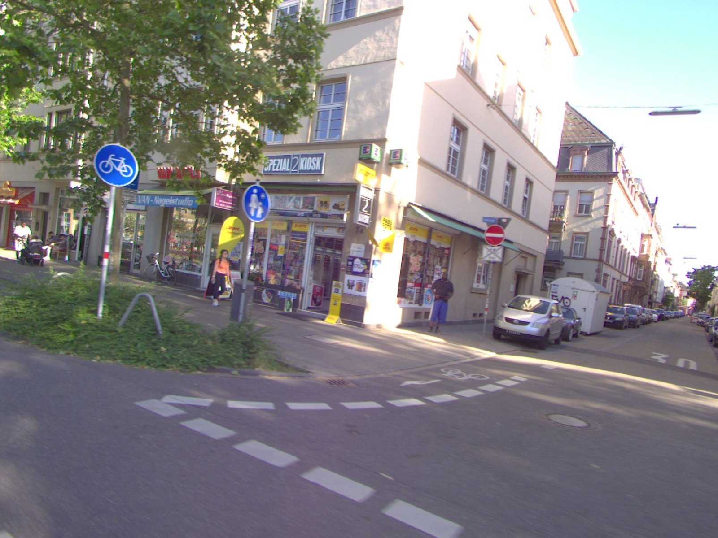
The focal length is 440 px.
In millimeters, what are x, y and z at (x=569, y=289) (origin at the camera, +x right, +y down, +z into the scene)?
(10161, 968, 21191)

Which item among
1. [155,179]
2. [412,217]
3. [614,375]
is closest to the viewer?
[614,375]

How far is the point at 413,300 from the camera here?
46.6 ft

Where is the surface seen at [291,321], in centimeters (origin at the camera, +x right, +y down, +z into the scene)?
(-178, 134, 1170)

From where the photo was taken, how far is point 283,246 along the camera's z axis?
46.3 feet

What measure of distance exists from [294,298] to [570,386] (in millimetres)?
8082

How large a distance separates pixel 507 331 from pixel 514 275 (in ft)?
28.7

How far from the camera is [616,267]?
151ft

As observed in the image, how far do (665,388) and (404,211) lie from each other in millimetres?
7574

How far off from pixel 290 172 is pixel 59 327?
8.56 meters

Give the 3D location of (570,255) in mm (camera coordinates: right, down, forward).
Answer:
(19646, -1216, 40826)

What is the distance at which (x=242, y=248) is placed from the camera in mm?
14854

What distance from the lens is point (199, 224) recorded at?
19.0 meters

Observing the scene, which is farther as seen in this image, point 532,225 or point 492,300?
point 532,225

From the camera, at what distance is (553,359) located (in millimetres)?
11457

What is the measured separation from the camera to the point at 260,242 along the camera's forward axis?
15545 mm

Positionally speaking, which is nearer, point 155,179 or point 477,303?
point 155,179

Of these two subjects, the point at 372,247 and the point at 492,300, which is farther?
the point at 492,300

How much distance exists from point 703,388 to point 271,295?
11.4 meters

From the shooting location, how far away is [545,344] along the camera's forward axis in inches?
527

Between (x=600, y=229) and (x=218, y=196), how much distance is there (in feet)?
120

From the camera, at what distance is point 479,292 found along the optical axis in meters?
18.3

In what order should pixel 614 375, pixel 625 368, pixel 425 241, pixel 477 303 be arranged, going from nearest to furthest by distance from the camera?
1. pixel 614 375
2. pixel 625 368
3. pixel 425 241
4. pixel 477 303
